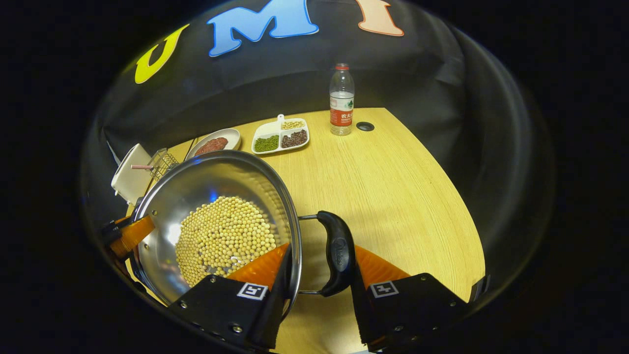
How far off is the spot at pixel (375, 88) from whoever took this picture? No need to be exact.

It's 44cm away.

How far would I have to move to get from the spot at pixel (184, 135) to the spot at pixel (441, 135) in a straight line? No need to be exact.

About 111cm, straight-line.

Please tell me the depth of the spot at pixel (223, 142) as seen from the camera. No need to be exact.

Close to 43cm.

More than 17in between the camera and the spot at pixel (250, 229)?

No.

